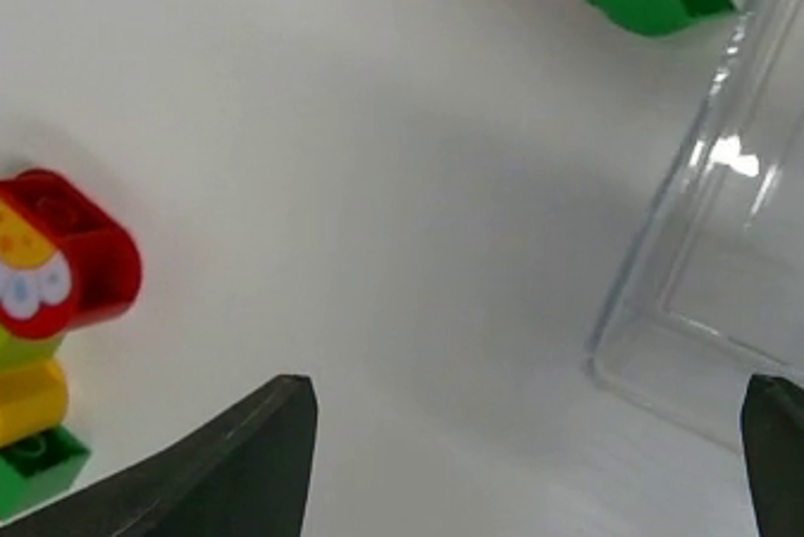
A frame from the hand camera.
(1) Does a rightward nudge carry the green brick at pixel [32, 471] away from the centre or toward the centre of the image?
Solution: toward the centre
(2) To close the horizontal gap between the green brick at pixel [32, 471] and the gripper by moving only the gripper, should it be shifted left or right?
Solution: left
